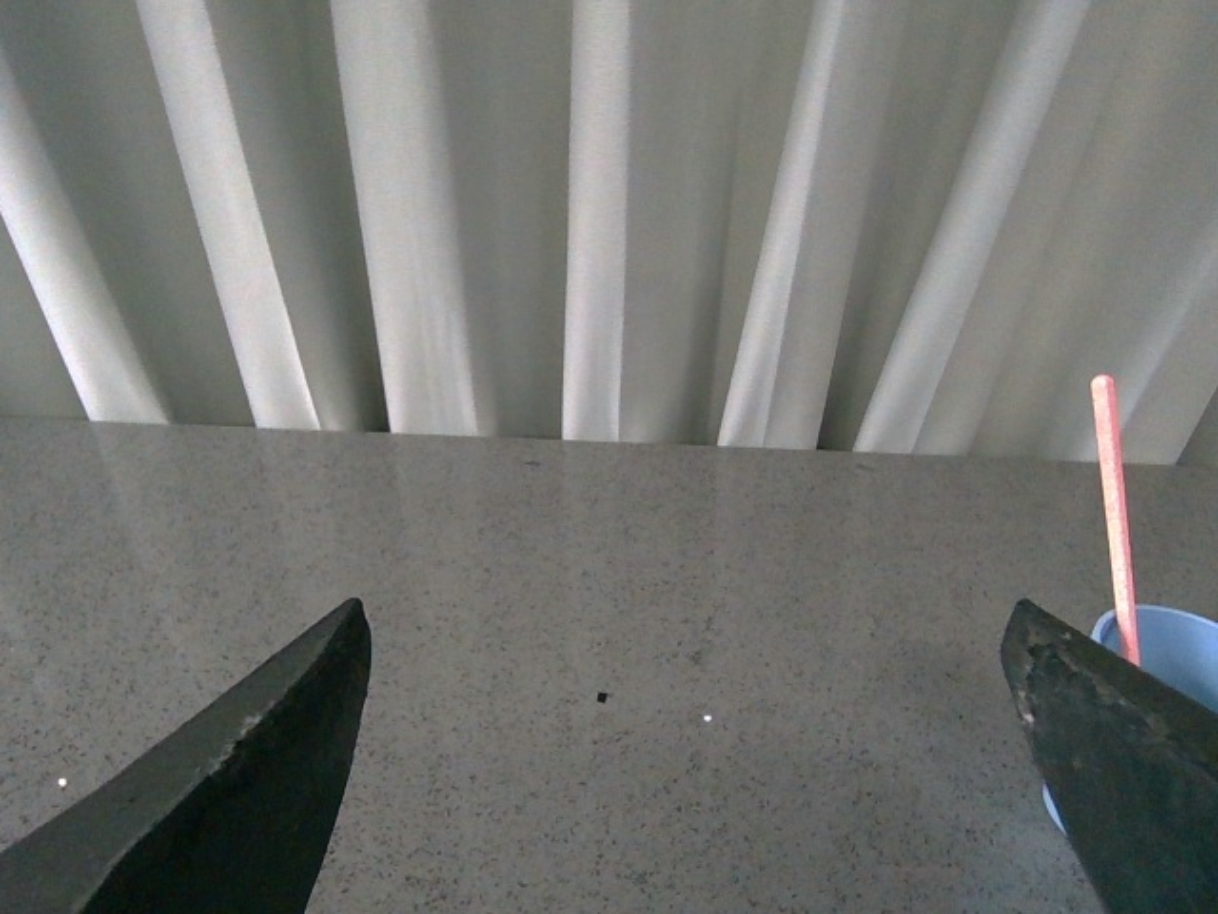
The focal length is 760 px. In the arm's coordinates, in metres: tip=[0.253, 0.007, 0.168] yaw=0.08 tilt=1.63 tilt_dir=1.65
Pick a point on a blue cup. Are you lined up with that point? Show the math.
Blue cup: pixel (1178, 638)
Where the gripper would land if lowered straight down: below the image
Error right in the image ≈ 0.258 m
Error up in the image ≈ 0.193 m
Image right, in the arm's axes = (cos(yaw), sin(yaw)) = (cos(0.08), sin(0.08)) = (0.997, 0.080)
Image up, in the arm's axes = (-sin(yaw), cos(yaw)) = (-0.080, 0.997)
Move = error right × image right + error up × image up = 0.258 × (0.997, 0.080) + 0.193 × (-0.080, 0.997) = (0.242, 0.213) m
Target = tip + move = (0.253, 0.007) + (0.242, 0.213) = (0.495, 0.220) m
Distance to move = √(0.242² + 0.213²) = 0.322 m
Lined up (within 0.02 m)? 0.322 ≥ 0.02, so no
